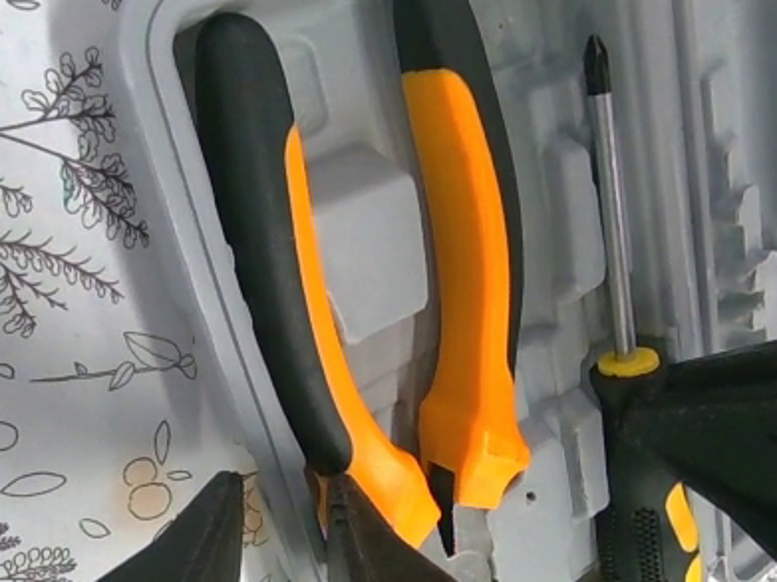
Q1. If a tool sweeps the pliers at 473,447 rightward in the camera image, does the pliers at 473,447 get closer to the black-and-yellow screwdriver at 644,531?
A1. Yes.

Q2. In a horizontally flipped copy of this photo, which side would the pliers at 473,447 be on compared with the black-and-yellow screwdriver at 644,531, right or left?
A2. Right.

